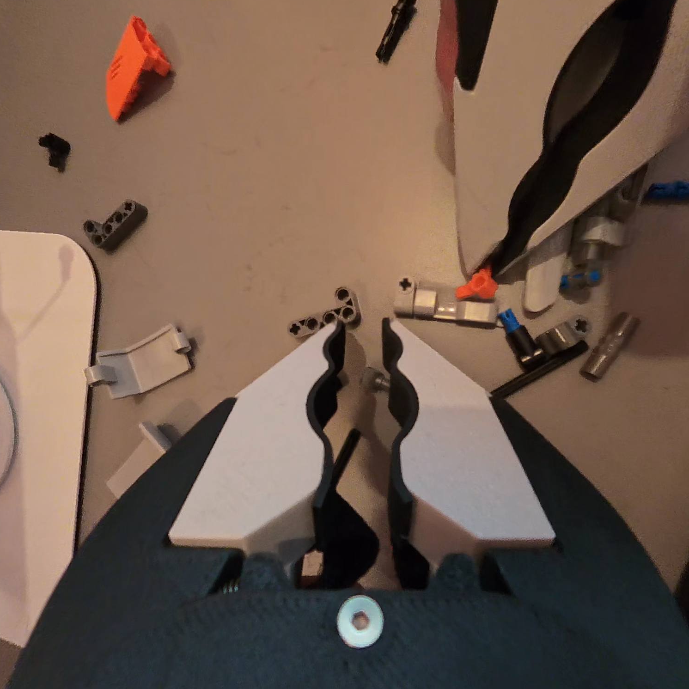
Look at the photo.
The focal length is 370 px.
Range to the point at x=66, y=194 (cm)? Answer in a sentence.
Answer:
Seen from the camera, the point at x=66, y=194 lies at a depth of 21.0 cm.
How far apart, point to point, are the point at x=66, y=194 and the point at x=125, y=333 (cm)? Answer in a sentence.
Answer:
The straight-line distance between the point at x=66, y=194 and the point at x=125, y=333 is 8.3 cm.
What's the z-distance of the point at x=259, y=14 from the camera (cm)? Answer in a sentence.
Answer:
The z-distance from the camera to the point at x=259, y=14 is 17.9 cm.
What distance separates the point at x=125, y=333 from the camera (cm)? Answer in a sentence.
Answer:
Seen from the camera, the point at x=125, y=333 lies at a depth of 19.6 cm.
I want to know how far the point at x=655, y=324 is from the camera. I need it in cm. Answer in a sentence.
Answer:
The distance from the camera to the point at x=655, y=324 is 12.8 cm.
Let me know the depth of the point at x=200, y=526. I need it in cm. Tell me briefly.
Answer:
The depth at the point at x=200, y=526 is 6.5 cm.
